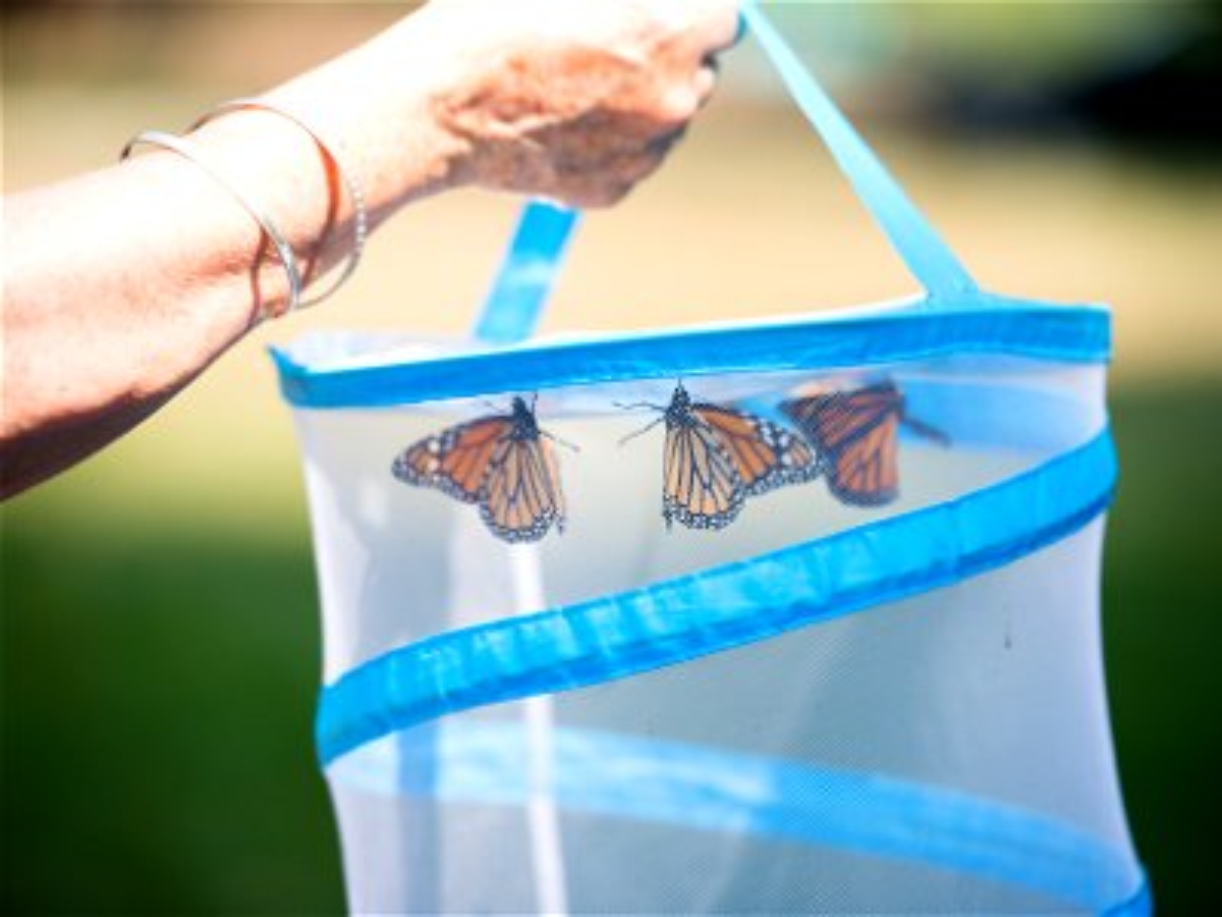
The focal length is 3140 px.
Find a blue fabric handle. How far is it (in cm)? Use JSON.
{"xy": [526, 273], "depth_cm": 122.8}
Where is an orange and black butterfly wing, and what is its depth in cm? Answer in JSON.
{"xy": [853, 441], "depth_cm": 106.3}
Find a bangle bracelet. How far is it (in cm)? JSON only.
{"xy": [337, 169], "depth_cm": 108.8}
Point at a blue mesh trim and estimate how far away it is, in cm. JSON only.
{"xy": [713, 356], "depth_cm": 102.4}
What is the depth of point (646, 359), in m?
1.02
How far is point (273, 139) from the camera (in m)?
1.07
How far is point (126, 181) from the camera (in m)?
1.04
